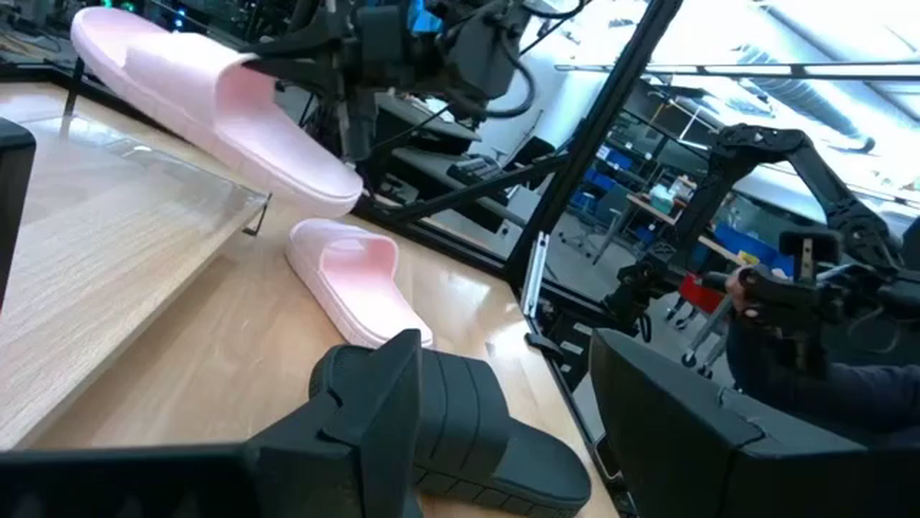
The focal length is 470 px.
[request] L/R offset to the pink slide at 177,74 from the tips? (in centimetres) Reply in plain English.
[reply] Lining my fingers up with the pink slide at 177,74 takes a sideways move of 23.5 centimetres left.
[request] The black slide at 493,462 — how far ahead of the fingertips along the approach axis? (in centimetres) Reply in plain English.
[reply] The gripper's remaining advance to be level with the black slide at 493,462 is 13.7 centimetres.
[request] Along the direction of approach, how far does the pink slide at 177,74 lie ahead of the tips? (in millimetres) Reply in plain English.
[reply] The forward distance from the fingertips along the tool axis to the pink slide at 177,74 is 291 millimetres.
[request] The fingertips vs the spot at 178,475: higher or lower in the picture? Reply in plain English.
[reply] The fingertips are higher in the picture.
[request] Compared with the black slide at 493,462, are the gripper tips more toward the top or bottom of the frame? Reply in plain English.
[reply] The gripper tips are nearer the top of the frame than the black slide at 493,462.
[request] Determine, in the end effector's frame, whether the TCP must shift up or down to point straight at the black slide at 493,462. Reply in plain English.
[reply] To aim directly at the black slide at 493,462, the end effector must shift, in its own frame, down.
